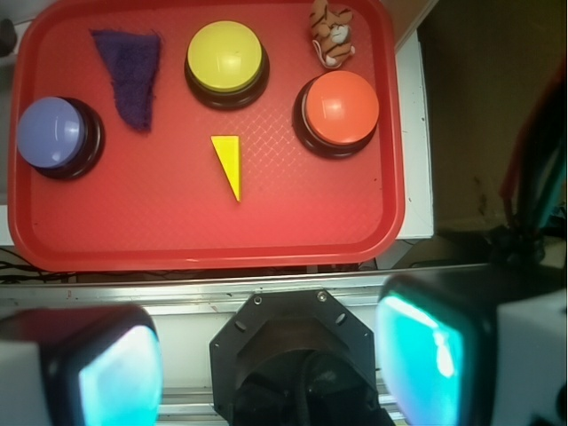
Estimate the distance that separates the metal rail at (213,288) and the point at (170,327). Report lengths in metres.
around 0.061 metres
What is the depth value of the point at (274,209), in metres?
around 0.304 metres
